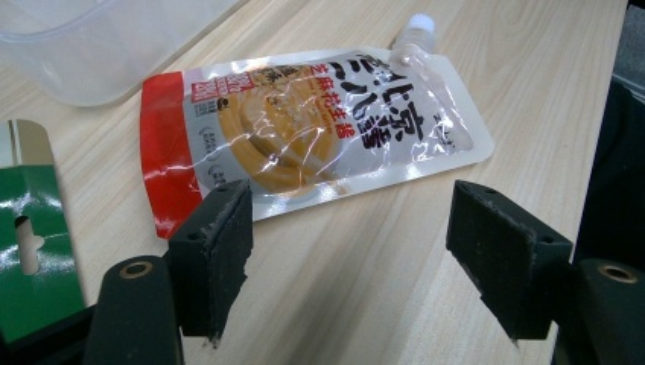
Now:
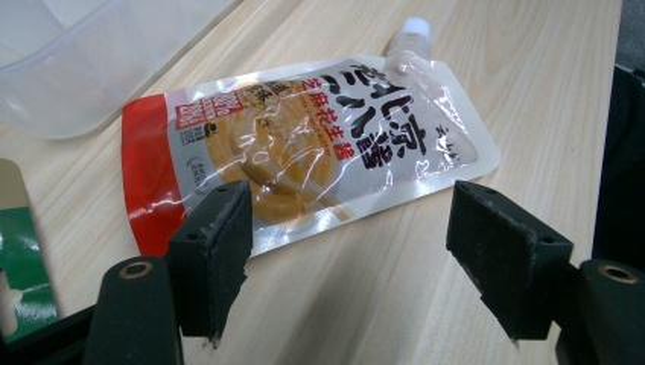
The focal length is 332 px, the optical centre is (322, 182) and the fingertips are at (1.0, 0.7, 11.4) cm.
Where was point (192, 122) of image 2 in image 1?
[206, 97]
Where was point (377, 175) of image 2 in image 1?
[375, 155]
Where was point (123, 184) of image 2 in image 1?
[140, 149]
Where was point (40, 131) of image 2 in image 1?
[68, 98]
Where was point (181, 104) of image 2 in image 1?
[197, 81]
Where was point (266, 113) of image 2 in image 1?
[275, 93]
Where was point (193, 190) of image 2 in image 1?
[204, 157]
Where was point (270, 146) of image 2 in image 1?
[276, 122]
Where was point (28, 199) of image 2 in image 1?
[52, 159]
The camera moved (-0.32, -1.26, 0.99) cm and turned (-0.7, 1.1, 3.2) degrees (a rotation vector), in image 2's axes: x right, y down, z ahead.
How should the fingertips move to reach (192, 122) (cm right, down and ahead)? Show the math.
Match in image 1: (206, 97)
Lens distortion: small
Corrected for the turn = (206, 97) rotated by (0.7, -1.1, -3.2) degrees = (194, 99)
Disparity in y = 99 - 122 = -23 px
Pixels from centre = 99 - 182 = -83 px
Depth = (focal length * move down - pixels from centre * move ahead) / disparity = (332 * (-1.26) - (-83) * 0.99) / (-23) = (-418.32 - (-82.17)) / (-23) = -336.15 / (-23) = 14.6 cm
Right of the camera = (x - centre x) * depth / focal length = (192 - 322) * 14.6 / 332 = -5.7 cm
Down from the camera = (y - centre y) * depth / focal length = (122 - 182) * 14.6 / 332 = -2.6 cm
From the fingertips = (right, down, depth) - fingertips = (-5.7, -2.6, 14.6) - (1.0, 0.7, 11.4) = (-6.7, -3.3, 3.2) cm
Is that point where the fingertips would close? no
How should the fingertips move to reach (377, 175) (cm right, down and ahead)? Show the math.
Match in image 1: (375, 155)
Lens distortion: small
Corrected for the turn = (375, 155) rotated by (0.7, -1.1, -3.2) degrees = (367, 148)
Disparity in y = 148 - 175 = -27 px
Pixels from centre = 148 - 182 = -34 px
Depth = (focal length * move down - pixels from centre * move ahead) / disparity = (332 * (-1.26) - (-34) * 0.99) / (-27) = (-418.32 - (-33.66)) / (-27) = -384.66 / (-27) = 14.2 cm
Right of the camera = (x - centre x) * depth / focal length = (377 - 322) * 14.2 / 332 = 2.4 cm
Down from the camera = (y - centre y) * depth / focal length = (175 - 182) * 14.2 / 332 = -0.3 cm
From the fingertips = (right, down, depth) - fingertips = (2.4, -0.3, 14.2) - (1.0, 0.7, 11.4) = (1.4, -1.0, 2.8) cm
Is that point where the fingertips would close? no
